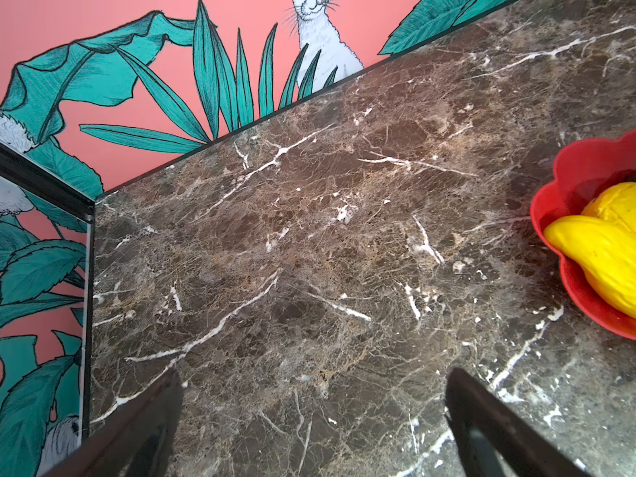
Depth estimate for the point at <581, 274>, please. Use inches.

10.3 inches.

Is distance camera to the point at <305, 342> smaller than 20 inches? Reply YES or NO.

YES.

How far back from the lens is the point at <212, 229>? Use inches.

16.6 inches.

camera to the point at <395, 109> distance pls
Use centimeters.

45.5 centimeters.

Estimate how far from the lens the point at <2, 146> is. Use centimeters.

40.2 centimeters.

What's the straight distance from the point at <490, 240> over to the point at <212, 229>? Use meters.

0.393 meters.

